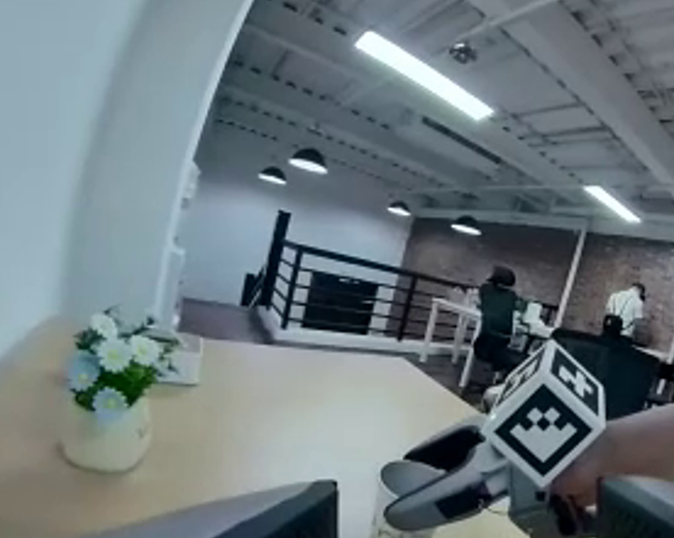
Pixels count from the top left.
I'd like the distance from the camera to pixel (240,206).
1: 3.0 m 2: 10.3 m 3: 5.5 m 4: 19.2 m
3
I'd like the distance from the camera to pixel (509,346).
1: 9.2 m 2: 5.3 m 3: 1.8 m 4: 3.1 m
4
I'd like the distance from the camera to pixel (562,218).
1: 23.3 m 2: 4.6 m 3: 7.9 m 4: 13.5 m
2
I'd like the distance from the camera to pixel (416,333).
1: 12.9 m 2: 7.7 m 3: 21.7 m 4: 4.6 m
4
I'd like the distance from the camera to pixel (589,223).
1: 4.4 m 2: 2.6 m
1
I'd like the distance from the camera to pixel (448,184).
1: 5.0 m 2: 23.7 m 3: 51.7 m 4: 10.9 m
1
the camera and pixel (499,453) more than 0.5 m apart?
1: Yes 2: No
2
